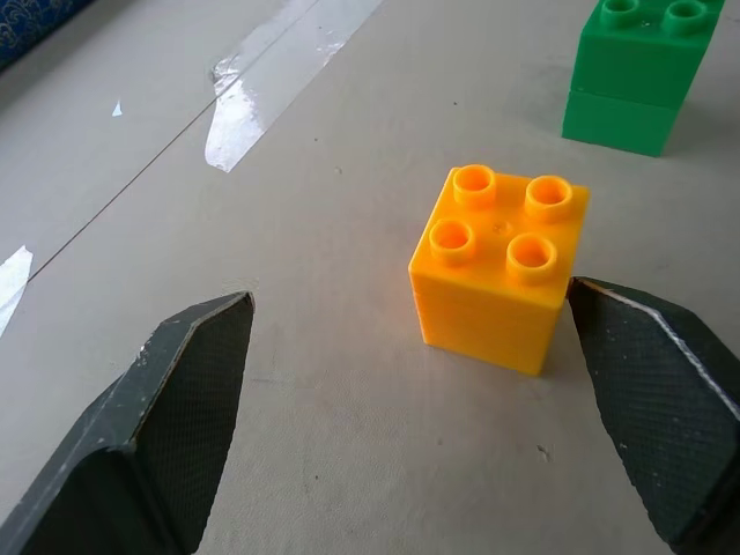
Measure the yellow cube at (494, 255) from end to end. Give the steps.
Physical size ≈ 4.5 cm
Edge pixels: (465, 354), (518, 176)
Size in pixels = √((518 − 465)² + (354 − 176)²) = 186 px
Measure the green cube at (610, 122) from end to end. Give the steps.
Physical size ≈ 3.0 cm
Edge pixels: (566, 115), (668, 133)
Size in pixels = √((668 − 566)² + (133 − 115)²) = 104 px
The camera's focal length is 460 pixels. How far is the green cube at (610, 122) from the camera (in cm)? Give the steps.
Depth = focal length × physical size / size in pixels = 460 × 3.0 / 104 = 13.3 cm
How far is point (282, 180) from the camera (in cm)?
17.0
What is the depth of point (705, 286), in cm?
11.2
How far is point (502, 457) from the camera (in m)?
0.104
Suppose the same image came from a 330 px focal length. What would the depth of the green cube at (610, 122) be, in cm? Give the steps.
Depth = focal length × physical size / size in pixels = 330 × 3.0 / 104 = 9.5 cm
